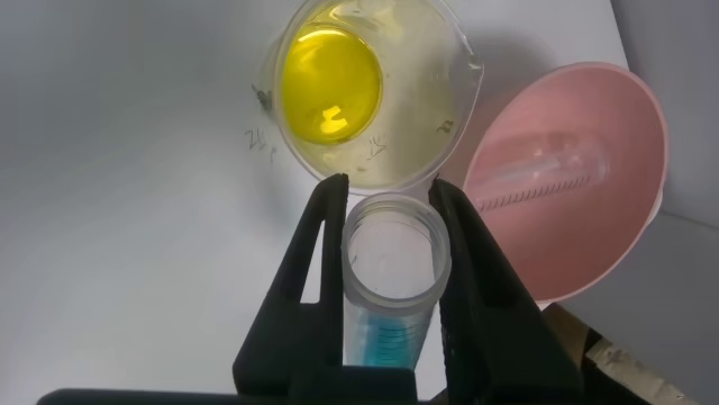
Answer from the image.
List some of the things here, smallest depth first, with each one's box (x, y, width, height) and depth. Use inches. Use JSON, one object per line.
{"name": "clear glass beaker", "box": [272, 0, 211, 195], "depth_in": 9.8}
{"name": "clear graduated tube", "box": [465, 133, 144, 80], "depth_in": 10.3}
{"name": "pink plastic cup", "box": [440, 63, 227, 240], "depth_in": 10.5}

